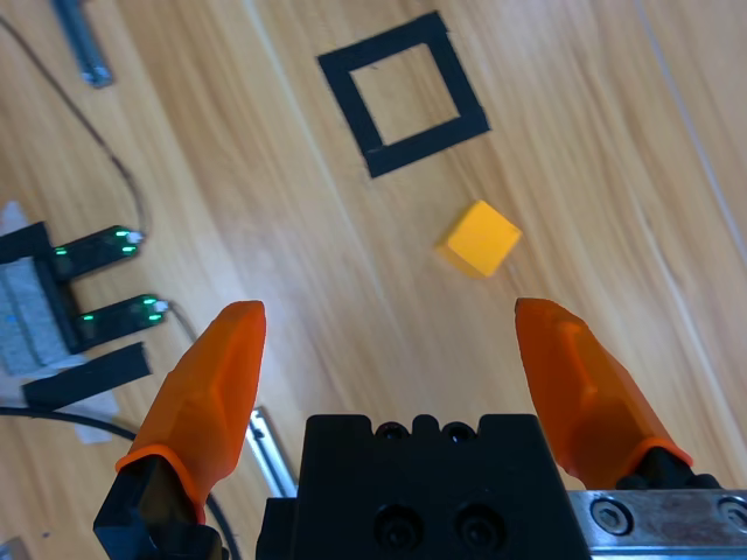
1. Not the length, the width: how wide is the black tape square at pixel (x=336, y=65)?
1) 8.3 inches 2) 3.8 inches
2) 3.8 inches
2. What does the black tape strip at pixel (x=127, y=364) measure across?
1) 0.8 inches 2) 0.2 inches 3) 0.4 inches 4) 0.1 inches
1) 0.8 inches
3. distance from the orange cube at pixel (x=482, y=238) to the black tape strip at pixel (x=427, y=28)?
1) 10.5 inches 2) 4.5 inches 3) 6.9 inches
3) 6.9 inches
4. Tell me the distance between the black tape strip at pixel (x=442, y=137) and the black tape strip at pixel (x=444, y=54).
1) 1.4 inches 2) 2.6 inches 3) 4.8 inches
2) 2.6 inches
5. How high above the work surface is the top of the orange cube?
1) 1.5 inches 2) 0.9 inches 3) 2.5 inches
1) 1.5 inches
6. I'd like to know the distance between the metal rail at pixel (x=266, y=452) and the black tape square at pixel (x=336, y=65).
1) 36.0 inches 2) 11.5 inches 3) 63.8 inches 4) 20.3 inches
2) 11.5 inches
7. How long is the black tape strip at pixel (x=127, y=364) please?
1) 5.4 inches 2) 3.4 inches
2) 3.4 inches
